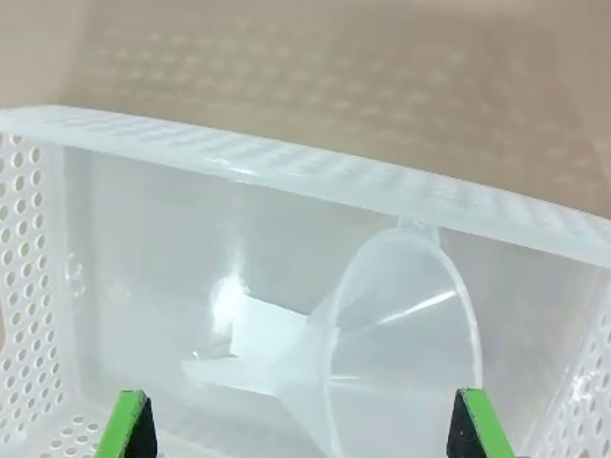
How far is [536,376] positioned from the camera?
0.693 ft

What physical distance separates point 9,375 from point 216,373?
0.116 metres

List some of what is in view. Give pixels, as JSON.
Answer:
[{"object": "clear funnel", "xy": [398, 360]}]

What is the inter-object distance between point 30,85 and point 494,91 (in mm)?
225

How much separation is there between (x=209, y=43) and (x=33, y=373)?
0.205m

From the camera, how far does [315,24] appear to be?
0.196 metres

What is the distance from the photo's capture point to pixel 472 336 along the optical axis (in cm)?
21.5

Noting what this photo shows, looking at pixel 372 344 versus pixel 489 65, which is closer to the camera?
pixel 489 65

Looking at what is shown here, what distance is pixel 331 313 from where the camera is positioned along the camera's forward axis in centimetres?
22.9

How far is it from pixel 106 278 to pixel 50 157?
71mm

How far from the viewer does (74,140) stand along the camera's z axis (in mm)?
160

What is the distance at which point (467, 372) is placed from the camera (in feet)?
0.723

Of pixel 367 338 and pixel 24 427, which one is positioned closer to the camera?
pixel 367 338

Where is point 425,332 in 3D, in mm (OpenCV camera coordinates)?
(52, 44, 223)

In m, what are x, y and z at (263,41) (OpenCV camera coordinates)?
(-0.016, -0.076, 0.205)

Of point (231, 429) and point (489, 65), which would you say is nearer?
point (489, 65)

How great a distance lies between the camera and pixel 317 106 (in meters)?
0.207

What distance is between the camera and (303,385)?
0.820 feet
